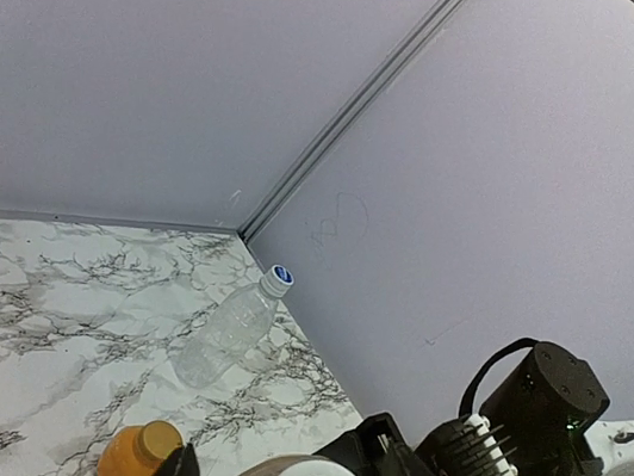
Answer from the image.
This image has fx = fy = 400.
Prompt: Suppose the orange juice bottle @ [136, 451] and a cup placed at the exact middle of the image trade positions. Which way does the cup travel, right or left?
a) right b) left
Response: b

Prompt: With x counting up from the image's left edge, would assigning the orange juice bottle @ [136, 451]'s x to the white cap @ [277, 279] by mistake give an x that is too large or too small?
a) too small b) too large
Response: a

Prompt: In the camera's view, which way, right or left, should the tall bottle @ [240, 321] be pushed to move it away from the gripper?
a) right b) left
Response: b

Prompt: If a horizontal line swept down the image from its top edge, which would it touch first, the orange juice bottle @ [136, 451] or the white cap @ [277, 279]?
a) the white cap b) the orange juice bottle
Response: a

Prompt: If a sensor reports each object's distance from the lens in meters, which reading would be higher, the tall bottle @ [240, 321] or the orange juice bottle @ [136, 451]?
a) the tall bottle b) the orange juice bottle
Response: a

